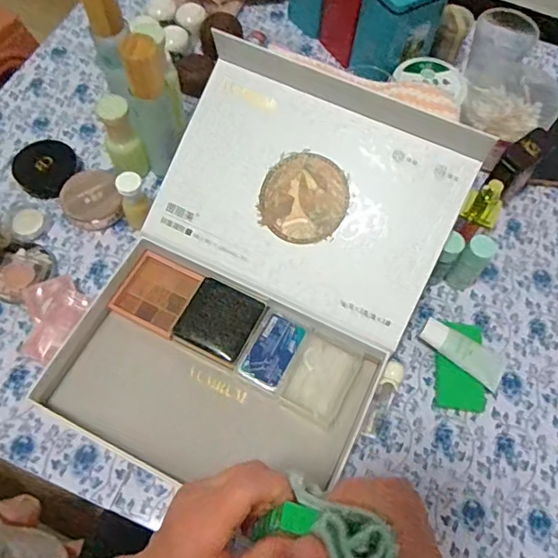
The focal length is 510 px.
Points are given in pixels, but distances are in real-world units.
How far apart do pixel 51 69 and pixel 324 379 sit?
54.6 cm

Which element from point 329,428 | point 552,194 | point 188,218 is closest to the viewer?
point 329,428

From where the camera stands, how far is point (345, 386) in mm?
495

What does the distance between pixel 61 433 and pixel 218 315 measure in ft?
0.609

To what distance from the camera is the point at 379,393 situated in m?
0.503

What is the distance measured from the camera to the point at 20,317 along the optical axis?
0.538 metres

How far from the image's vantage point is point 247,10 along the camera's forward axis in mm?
750

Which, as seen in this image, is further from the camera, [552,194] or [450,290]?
[552,194]

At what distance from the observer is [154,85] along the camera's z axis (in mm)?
507

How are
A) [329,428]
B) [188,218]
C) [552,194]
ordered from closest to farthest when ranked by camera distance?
[329,428] → [188,218] → [552,194]

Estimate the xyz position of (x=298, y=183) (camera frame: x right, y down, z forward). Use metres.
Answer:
(0.020, -0.095, 0.511)

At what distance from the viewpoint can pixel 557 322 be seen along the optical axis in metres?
0.562

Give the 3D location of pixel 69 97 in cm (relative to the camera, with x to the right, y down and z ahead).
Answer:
(-27.3, -23.7, 67.0)

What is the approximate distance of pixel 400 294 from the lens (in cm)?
49.4

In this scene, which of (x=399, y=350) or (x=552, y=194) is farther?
(x=552, y=194)

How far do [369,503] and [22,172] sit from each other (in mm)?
542

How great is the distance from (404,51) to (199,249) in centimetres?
36.1

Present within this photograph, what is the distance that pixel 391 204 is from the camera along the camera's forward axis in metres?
0.498

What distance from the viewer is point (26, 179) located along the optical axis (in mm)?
596

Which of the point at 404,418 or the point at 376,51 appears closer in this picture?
the point at 404,418

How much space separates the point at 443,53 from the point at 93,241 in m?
0.520

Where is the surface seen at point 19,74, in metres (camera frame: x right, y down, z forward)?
(-0.343, -0.270, 0.680)

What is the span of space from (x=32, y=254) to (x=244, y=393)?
0.895ft
